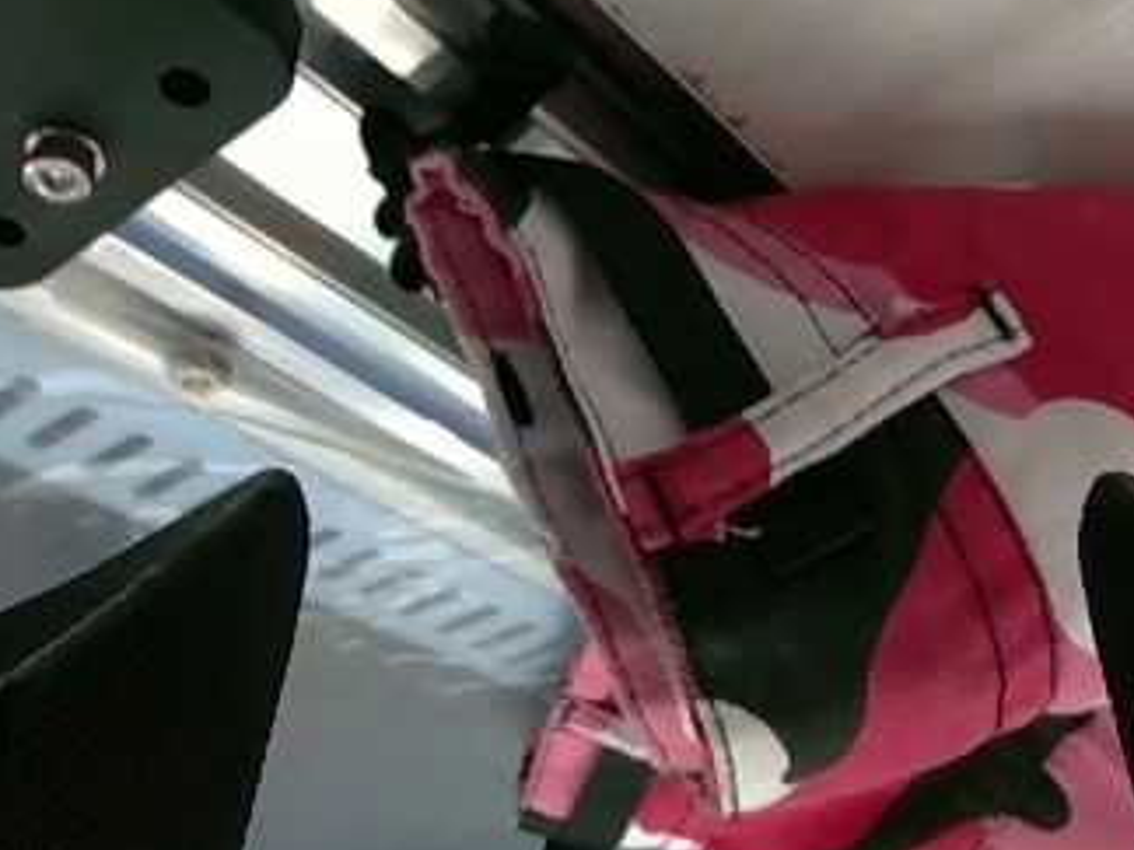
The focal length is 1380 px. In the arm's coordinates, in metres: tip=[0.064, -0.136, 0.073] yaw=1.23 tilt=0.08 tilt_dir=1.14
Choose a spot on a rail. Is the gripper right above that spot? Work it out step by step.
Rail: at (348, 22)
Going straight down, the gripper lands at: (680, 449)
Error right in the picture ≈ -0.038 m
Error up in the picture ≈ 0.017 m
Picture right, in the arm's axes = (cos(yaw), sin(yaw)) = (cos(1.23), sin(1.23)) = (0.334, 0.942)
Picture up, in the arm's axes = (-sin(yaw), cos(yaw)) = (-0.942, 0.334)
Move = error right · picture right + error up · picture up = -0.038 · (0.334, 0.942) + 0.017 · (-0.942, 0.334) = (-0.029, -0.030) m
New position = tip + move = (0.064, -0.136) + (-0.029, -0.030) = (0.035, -0.166) m
Length of the move = √((-0.029)² + (-0.030)²) = 0.042 m
Lined up (within 0.02 m)? 0.042 ≥ 0.02, so no
